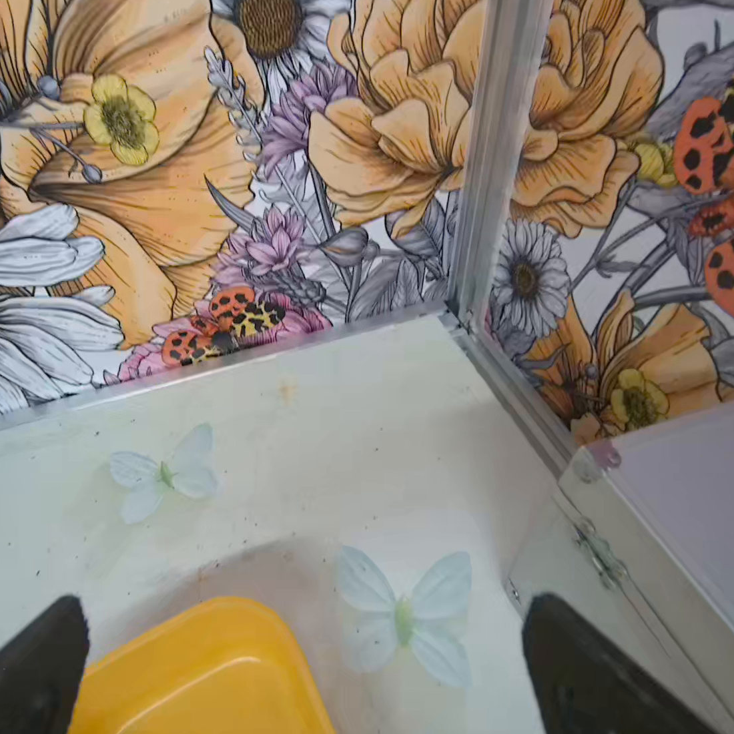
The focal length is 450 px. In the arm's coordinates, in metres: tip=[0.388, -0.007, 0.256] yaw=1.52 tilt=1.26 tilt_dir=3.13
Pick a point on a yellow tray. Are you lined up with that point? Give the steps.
Yellow tray: pixel (213, 674)
Going straight down, the gripper lands: below the image
Offset right in the image ≈ -0.087 m
Offset up in the image ≈ 0.048 m
Image right, in the arm's axes = (cos(yaw), sin(yaw)) = (cos(1.52), sin(1.52)) = (0.051, 0.999)
Image up, in the arm's axes = (-sin(yaw), cos(yaw)) = (-0.999, 0.051)
Move = offset right · image right + offset up · image up = -0.087 · (0.051, 0.999) + 0.048 · (-0.999, 0.051) = (-0.052, -0.084) m
Target = tip + move = (0.388, -0.007) + (-0.052, -0.084) = (0.336, -0.091) m
Length of the move = √((-0.052)² + (-0.084)²) = 0.099 m
Lined up (within 0.02 m)? 0.099 ≥ 0.02, so no
